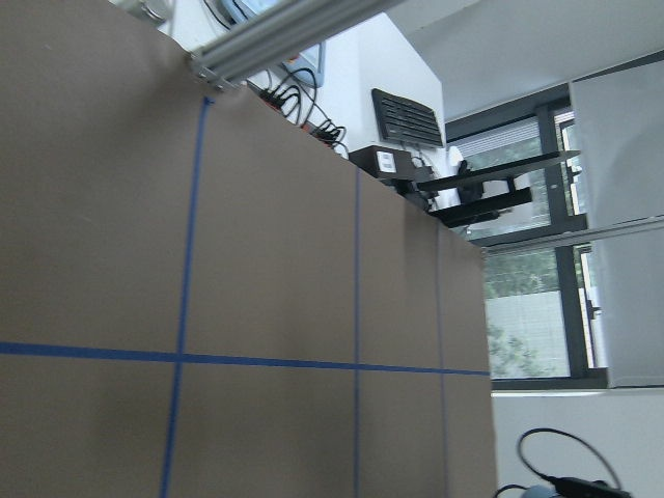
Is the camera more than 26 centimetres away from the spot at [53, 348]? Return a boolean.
true
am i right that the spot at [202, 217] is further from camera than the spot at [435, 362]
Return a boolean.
false
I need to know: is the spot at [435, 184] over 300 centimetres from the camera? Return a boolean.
false
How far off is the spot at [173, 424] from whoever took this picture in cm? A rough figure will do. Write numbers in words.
fifty-four centimetres
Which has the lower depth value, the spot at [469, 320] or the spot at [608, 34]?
the spot at [469, 320]
